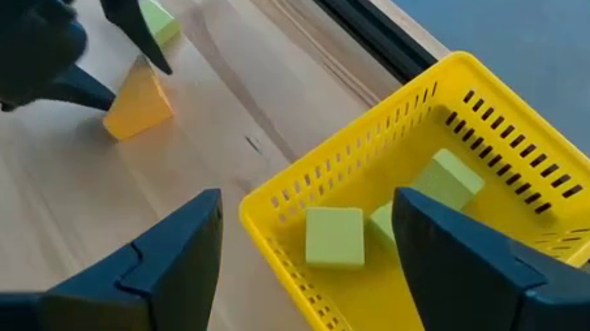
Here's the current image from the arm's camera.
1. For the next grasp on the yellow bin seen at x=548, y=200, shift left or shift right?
Right.
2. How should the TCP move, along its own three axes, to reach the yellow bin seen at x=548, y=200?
Right: 0.140 m, down: 0.059 m, forward: 0.107 m.
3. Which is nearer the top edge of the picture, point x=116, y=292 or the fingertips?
The fingertips.
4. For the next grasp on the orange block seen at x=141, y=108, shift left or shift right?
Left.
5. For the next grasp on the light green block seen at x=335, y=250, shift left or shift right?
Right.
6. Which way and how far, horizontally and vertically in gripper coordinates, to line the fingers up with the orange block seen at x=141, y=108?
Left: 0.099 m, down: 0.028 m.
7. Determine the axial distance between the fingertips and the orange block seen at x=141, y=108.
About 0.174 m.
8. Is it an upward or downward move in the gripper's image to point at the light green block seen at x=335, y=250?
Down.
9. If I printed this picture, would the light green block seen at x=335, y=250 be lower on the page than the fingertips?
Yes.
